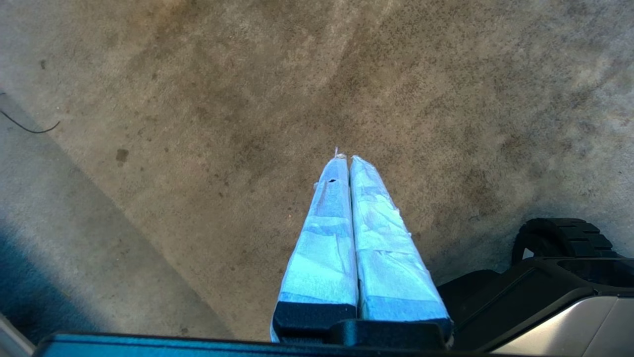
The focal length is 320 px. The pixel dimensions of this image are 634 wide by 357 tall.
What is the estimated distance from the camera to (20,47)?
1.602ft

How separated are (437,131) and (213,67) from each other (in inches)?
13.98

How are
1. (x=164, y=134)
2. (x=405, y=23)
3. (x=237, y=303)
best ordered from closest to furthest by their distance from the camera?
(x=405, y=23) → (x=164, y=134) → (x=237, y=303)

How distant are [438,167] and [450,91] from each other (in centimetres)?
11.7

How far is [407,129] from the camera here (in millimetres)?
493

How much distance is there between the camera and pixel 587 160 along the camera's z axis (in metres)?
0.494

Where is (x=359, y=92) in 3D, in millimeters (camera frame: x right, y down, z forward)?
(64, -136, 484)

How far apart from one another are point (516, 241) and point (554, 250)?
3.18 inches

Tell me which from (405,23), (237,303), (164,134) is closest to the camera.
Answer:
(405,23)

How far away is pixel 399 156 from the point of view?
1.649 feet

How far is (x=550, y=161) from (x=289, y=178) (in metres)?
0.411

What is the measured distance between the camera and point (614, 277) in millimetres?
322

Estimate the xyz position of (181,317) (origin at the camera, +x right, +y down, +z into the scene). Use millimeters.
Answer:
(-245, 243, 576)

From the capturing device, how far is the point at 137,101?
0.497 meters

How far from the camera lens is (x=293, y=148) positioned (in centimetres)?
50.5

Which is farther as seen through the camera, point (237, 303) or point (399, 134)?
point (237, 303)

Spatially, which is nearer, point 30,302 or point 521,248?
point 521,248

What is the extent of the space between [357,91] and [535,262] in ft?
1.036

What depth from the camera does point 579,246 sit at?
15.69 inches

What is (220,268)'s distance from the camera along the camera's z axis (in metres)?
0.553

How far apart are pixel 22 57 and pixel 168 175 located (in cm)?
28.0

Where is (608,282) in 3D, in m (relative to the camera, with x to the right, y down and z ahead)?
(0.295, 0.100, 0.320)
